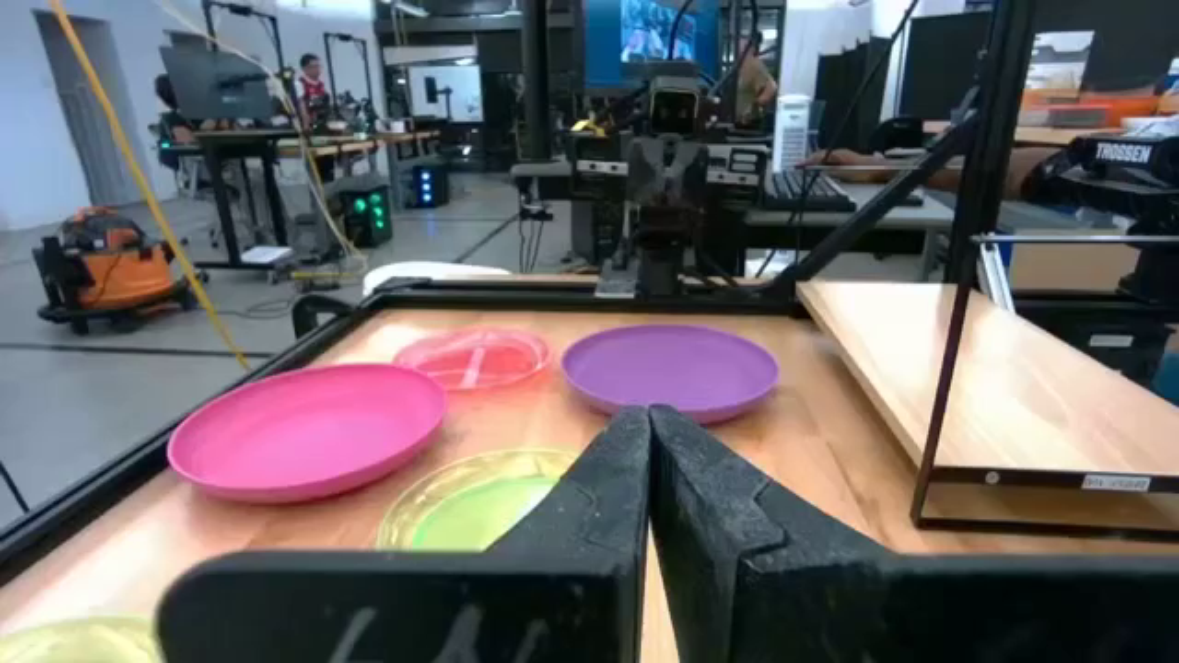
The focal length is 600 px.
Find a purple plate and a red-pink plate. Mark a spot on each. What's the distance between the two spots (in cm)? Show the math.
Purple plate: at (693, 369), depth ~ 58.3 cm
Red-pink plate: at (317, 430), depth ~ 47.7 cm
Difference across the image ~ 32.2 cm
Depth difference = 58.3 - 47.7 = 10.6 cm
Total distance = sqrt(difference across the image**2 + depth difference**2) = sqrt(32.2**2 + 10.6**2) = 33.9 cm
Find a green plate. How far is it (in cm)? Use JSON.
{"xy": [465, 505], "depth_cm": 38.9}
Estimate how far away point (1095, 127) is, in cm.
185.1
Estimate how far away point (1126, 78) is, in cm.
201.0
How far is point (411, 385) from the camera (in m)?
0.521
